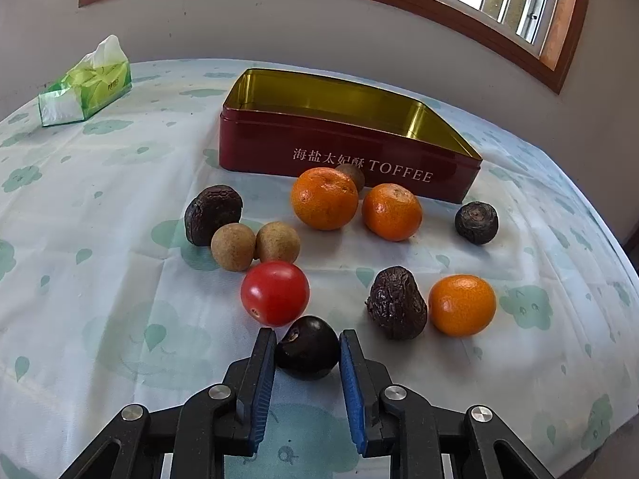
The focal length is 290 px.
Q1. Shifting my gaze from the green tissue pack @ [100, 76] to the red cherry tomato @ [274, 290] in this shot, do my eyes move left or right?
A1. Right.

Q2. From the camera's view, to catch the green tissue pack @ [100, 76] before it topples sideways into the red cherry tomato @ [274, 290], put the support on its left or right side?
A2. Right.

